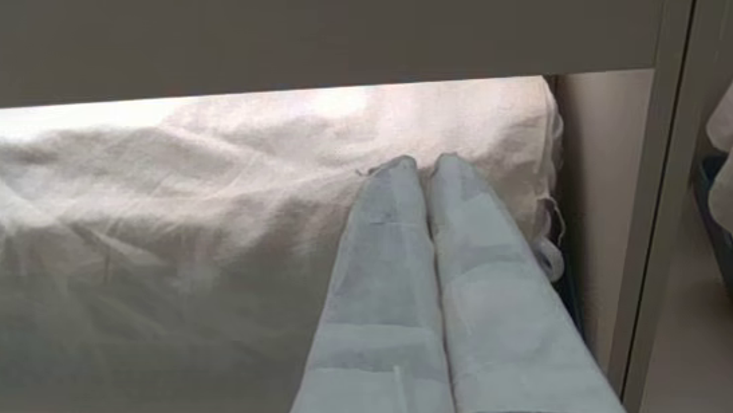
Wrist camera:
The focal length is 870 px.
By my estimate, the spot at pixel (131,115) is 32 in from the camera.
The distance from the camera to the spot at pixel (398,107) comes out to 31 in.
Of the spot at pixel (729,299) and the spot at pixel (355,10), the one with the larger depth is the spot at pixel (729,299).
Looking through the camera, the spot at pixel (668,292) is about 35 in away.
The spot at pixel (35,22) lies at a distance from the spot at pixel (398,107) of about 14 in.
